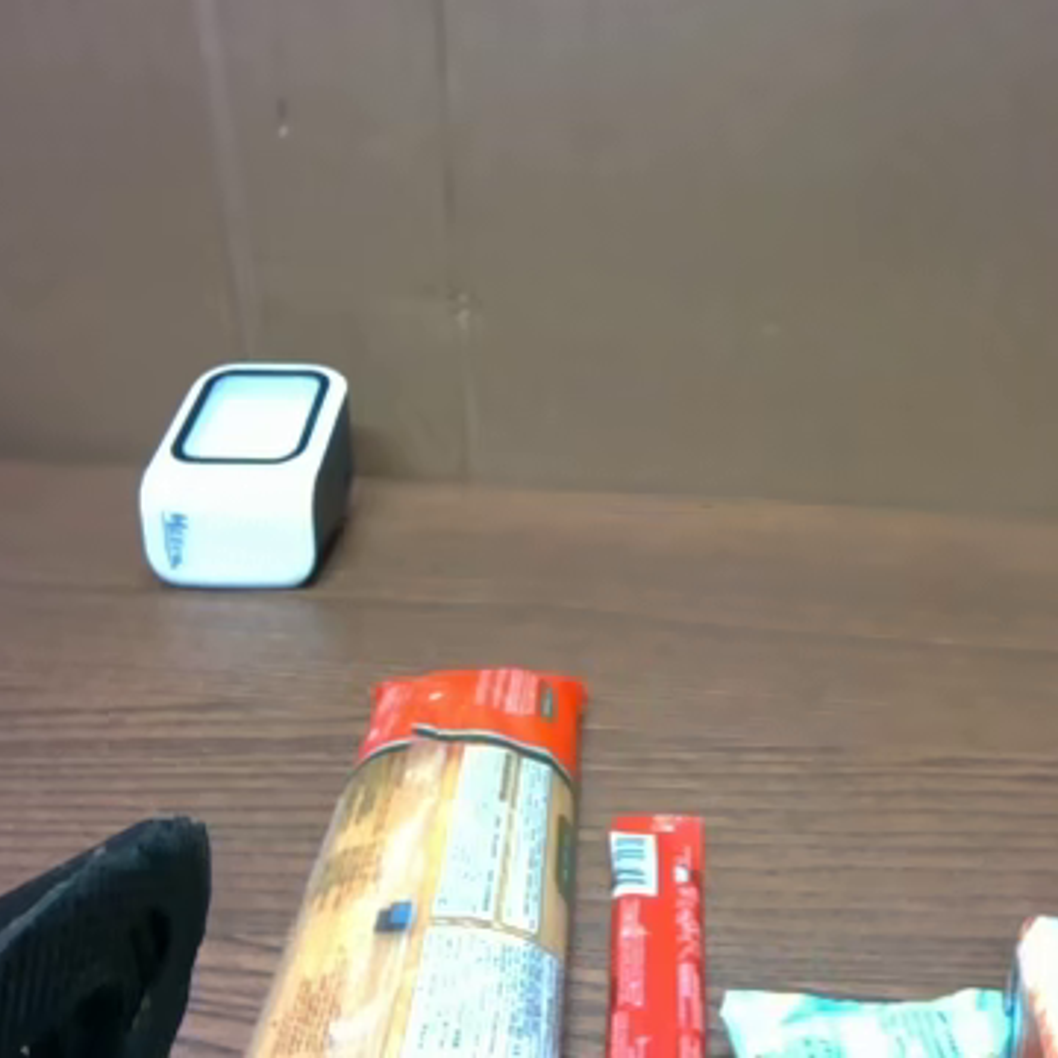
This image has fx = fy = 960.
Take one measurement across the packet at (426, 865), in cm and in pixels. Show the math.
Real size ≈ 8.1 cm
Opposite edges: (317, 858), (569, 875)
Apparent size = √((569 - 317)² + (875 - 858)²) = 253 px
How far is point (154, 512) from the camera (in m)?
0.493
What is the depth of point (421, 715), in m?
0.357
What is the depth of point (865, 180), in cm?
54.8
